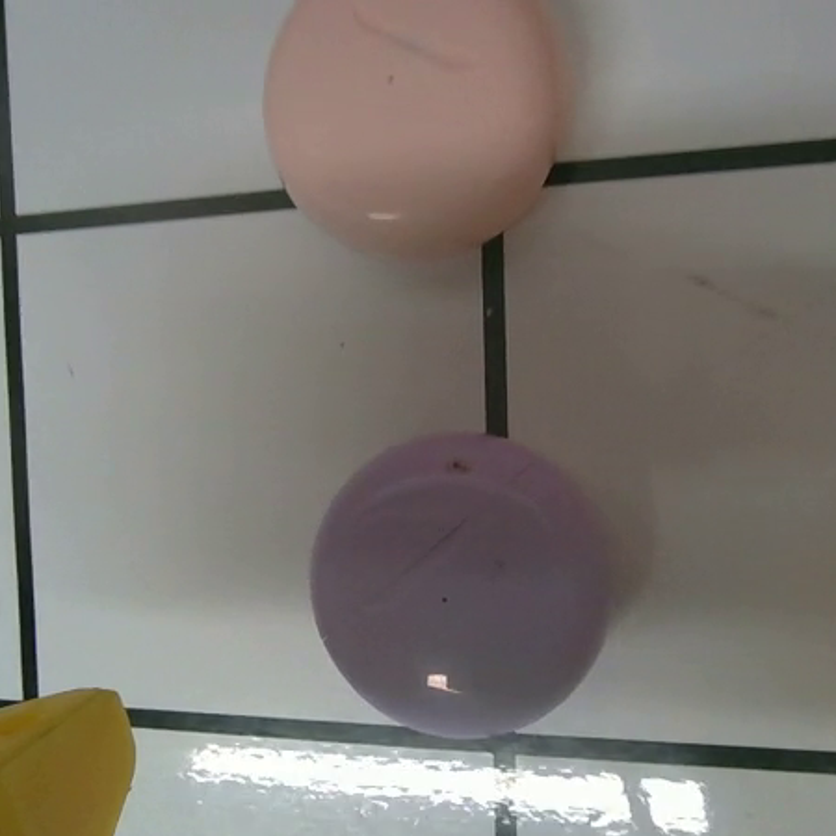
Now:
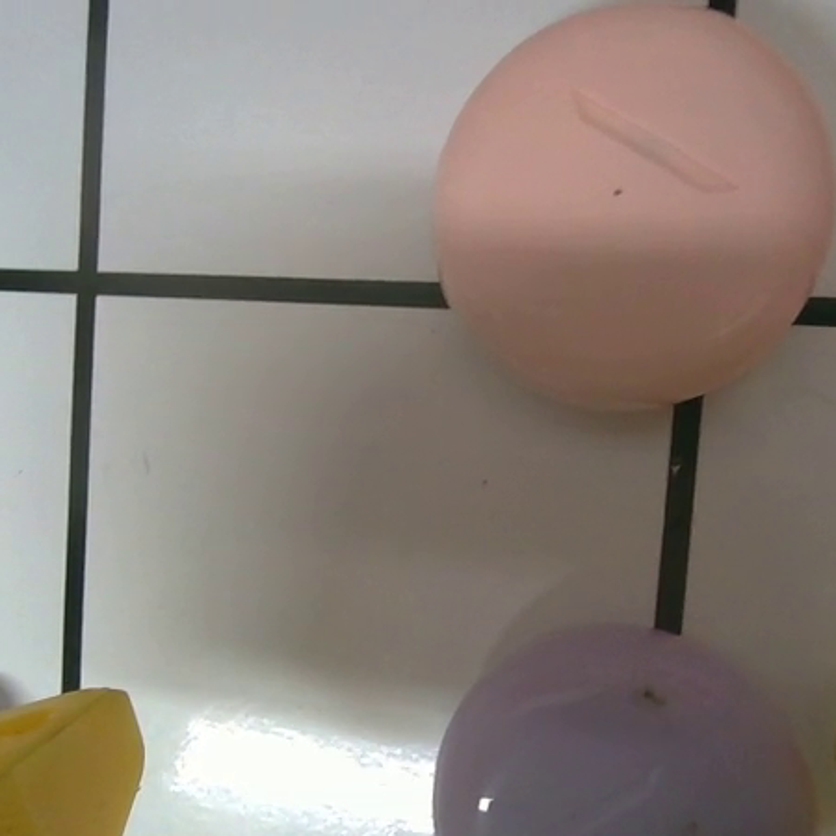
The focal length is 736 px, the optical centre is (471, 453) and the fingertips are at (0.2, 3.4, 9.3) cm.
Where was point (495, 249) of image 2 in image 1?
[311, 139]
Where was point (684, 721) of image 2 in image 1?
[485, 480]
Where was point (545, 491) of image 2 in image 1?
[389, 344]
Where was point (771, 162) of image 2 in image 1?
[499, 41]
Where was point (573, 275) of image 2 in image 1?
[369, 150]
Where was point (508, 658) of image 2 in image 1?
[359, 469]
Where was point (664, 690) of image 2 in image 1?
[469, 460]
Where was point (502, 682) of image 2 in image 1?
[351, 488]
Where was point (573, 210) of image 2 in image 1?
[361, 99]
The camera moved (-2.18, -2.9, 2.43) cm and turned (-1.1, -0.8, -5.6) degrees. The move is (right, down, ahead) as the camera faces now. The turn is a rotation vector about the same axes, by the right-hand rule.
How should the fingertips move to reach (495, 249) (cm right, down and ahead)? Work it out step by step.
Same point in image 1: (311, 139)
Lens distortion: small
With the camera's turn undone = (311, 139) rotated by (1.1, 0.8, 5.6) degrees = (353, 109)
Parallax in x = 353 - 495 = -142 px
Pixels from centre = 353 - 471 = -118 px
Depth = (focal length * move right - pixels from centre * move ahead) / parallax = (736 * (-2.18) - (-118) * 2.43) / (-142) = (-1604.48 - (-286.74)) / (-142) = -1317.74 / (-142) = 9.3 cm
Right of the camera = (x - centre x) * depth / focal length = (495 - 471) * 9.3 / 736 = 0.3 cm
Down from the camera = (y - centre y) * depth / focal length = (249 - 453) * 9.3 / 736 = -2.6 cm
From the fingertips = (right, down, depth) - fingertips = (0.3, -2.6, 9.3) - (0.2, 3.4, 9.3) = (0.1, -6.0, 0.0) cm
Is that point where the fingertips would close? no
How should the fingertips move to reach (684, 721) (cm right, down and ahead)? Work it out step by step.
Same point in image 1: (485, 480)
Lens distortion: small
With the camera's turn undone = (485, 480) rotated by (1.1, 0.8, 5.6) degrees = (493, 468)
Parallax in y = 468 - 721 = -253 px
Pixels from centre = 468 - 453 = 15 px
Depth = (focal length * move down - pixels from centre * move ahead) / parallax = (736 * (-2.9) - 15 * 2.43) / (-253) = (-2134.4 - 36.45) / (-253) = -2170.85 / (-253) = 8.6 cm
Right of the camera = (x - centre x) * depth / focal length = (684 - 471) * 8.6 / 736 = 2.5 cm
Down from the camera = (y - centre y) * depth / focal length = (721 - 453) * 8.6 / 736 = 3.1 cm
From the fingertips = (right, down, depth) - fingertips = (2.5, 3.1, 8.6) - (0.2, 3.4, 9.3) = (2.3, -0.3, -0.7) cm
Is that point where the fingertips would close? maybe
